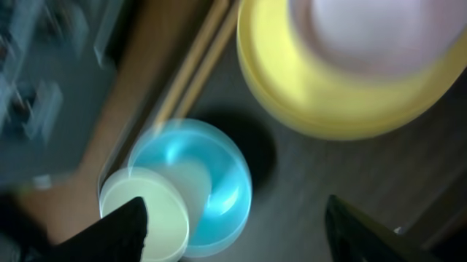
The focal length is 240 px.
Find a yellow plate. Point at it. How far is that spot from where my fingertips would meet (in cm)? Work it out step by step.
Where the fingertips would meet: pixel (230, 216), depth ≈ 9.5 cm
Yellow plate: pixel (336, 105), depth ≈ 21.8 cm
Forward = object depth − fingertip depth = 21.8 − 9.5 = 12.3 cm
Right of the fingertips ≈ 9.7 cm
Down from the fingertips ≈ -5.7 cm
Total distance = √(forward² + right² + down²) = √(12.3² + 9.7² + (-5.7)²) = 16.7 cm
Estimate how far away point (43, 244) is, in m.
0.322
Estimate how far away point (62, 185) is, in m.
0.308
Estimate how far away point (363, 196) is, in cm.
22.4
